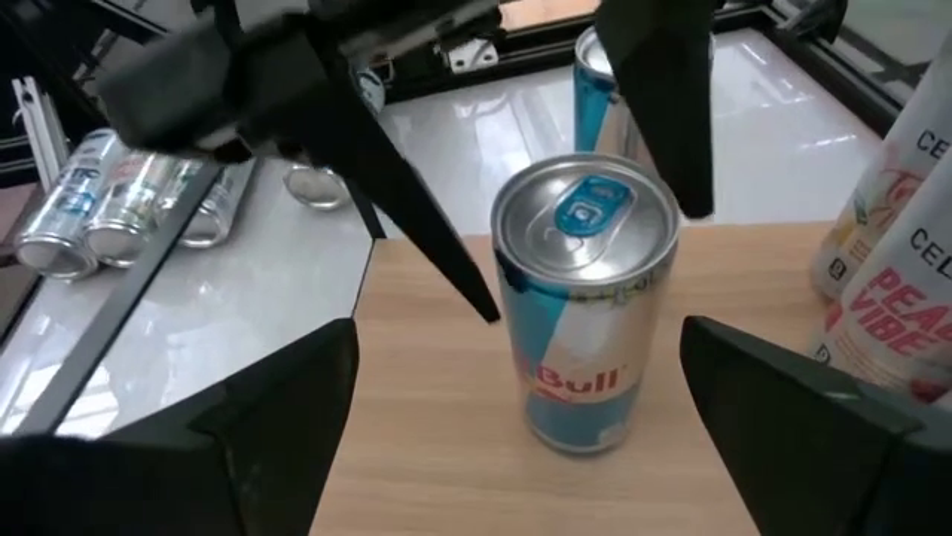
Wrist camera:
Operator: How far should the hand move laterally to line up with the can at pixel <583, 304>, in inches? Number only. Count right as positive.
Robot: +0.7
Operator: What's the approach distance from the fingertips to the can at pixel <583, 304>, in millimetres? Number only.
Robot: 21
